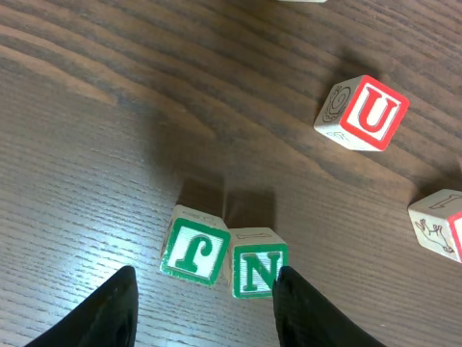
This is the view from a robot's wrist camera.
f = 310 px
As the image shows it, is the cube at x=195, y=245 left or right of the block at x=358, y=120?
left
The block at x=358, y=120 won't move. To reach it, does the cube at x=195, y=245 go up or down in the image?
up
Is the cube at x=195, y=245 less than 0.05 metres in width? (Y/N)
Y
